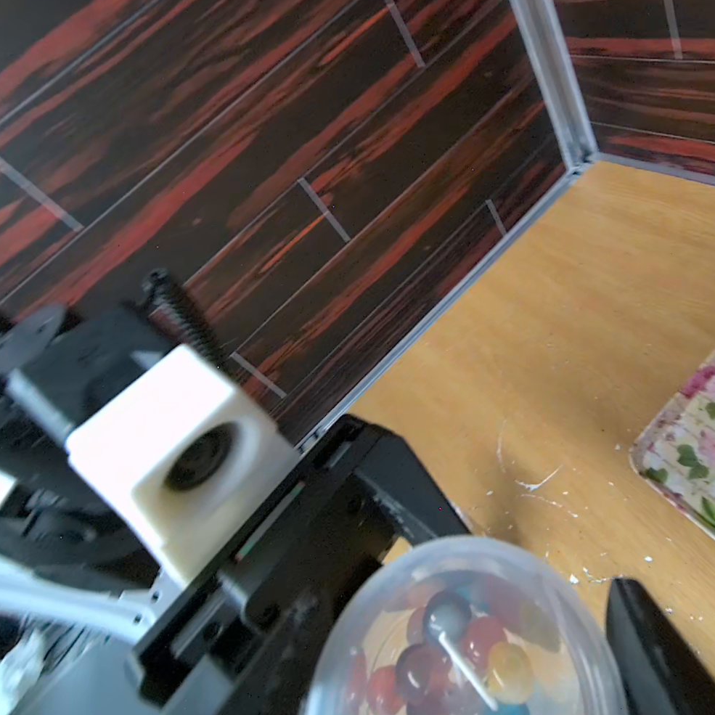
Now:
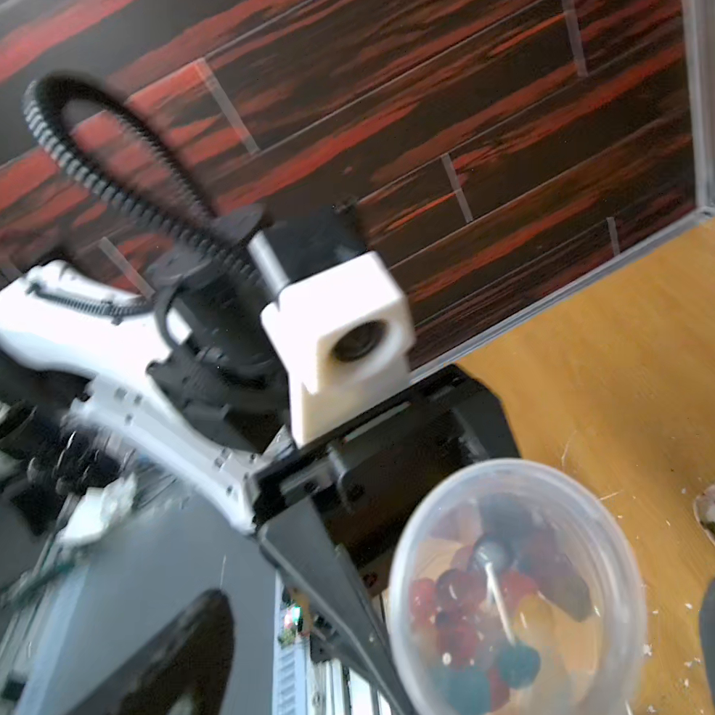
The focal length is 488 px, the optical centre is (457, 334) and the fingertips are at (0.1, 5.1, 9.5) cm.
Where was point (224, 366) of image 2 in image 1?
[67, 507]
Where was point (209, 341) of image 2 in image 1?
[36, 486]
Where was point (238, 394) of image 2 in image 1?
[86, 547]
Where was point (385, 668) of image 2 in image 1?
out of view
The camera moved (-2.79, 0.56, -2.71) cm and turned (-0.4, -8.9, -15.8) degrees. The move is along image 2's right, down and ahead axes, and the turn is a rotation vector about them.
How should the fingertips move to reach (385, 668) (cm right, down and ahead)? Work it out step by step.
Same point in image 1: out of view, so can't triangulate
Depth ≈ 14.4 cm
Right of the camera ≈ -2.2 cm
Down from the camera ≈ 9.2 cm
From the fingertips = (right, down, depth) - fingertips = (-2.2, 9.2, 14.4) - (0.1, 5.1, 9.5) = (-2.3, 4.1, 4.9) cm
Between the fingers? no
